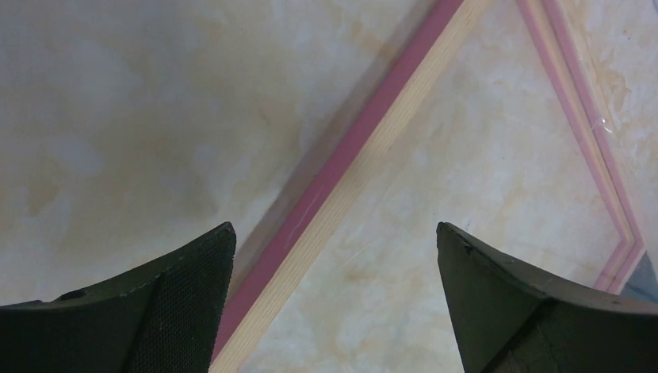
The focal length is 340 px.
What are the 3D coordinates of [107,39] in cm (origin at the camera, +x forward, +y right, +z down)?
(12.4, -8.0, -5.3)

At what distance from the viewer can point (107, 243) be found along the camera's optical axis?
142 millimetres

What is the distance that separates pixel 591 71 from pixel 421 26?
0.630ft

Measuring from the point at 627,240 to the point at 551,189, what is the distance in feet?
0.701

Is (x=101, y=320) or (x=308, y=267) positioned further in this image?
(x=308, y=267)

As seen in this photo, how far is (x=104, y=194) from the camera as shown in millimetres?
137

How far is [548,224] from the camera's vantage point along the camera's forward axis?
320 mm

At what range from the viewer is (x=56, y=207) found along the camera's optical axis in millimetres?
130

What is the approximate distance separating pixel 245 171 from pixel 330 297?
9.8cm

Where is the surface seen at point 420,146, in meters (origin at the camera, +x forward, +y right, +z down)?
(0.212, 0.057, -0.025)

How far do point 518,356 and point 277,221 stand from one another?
123 millimetres

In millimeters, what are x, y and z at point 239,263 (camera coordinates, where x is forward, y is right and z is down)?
(174, -45, 39)

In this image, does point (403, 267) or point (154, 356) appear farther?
point (403, 267)

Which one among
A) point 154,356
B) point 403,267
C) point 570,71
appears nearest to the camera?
point 154,356

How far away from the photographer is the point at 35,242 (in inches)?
5.12

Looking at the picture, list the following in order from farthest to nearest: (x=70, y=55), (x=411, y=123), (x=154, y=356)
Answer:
(x=411, y=123) > (x=70, y=55) > (x=154, y=356)

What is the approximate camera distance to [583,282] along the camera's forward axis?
1.321 feet

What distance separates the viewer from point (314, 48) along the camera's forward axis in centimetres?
16.3

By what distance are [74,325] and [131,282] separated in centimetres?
2.7

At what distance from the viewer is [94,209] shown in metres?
0.136

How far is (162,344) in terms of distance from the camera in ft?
0.284

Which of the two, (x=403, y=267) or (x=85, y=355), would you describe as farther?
(x=403, y=267)

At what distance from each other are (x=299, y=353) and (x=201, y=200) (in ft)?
0.384
